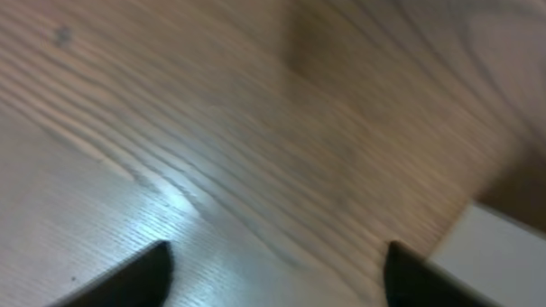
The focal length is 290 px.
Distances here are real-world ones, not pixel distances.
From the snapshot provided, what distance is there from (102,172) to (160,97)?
0.258 ft

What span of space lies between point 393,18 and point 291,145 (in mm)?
130

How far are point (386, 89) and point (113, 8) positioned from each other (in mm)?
222

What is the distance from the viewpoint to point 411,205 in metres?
0.26

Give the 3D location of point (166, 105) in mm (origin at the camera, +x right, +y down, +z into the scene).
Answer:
(-85, -38, 232)

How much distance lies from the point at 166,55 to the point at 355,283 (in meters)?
0.26

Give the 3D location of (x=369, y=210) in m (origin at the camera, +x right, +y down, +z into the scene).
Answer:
(0.085, 0.051, 0.259)

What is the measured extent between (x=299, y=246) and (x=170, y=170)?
0.425 ft

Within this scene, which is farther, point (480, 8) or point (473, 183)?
point (473, 183)

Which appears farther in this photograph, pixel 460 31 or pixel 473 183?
pixel 473 183

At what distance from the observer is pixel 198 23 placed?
223 mm

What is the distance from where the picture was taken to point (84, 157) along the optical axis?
9.28 inches

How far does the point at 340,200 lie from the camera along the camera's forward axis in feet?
0.84

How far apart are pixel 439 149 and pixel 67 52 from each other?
311 mm

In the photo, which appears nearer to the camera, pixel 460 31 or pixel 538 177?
pixel 460 31

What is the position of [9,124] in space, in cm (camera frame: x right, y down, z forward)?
(-20.7, -2.3, 22.8)

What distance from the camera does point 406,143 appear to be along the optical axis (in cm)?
25.0

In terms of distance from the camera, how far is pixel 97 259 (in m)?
0.25

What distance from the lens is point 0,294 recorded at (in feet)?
0.83

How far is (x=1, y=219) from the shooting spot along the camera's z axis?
0.789 feet

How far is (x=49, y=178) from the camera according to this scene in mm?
237
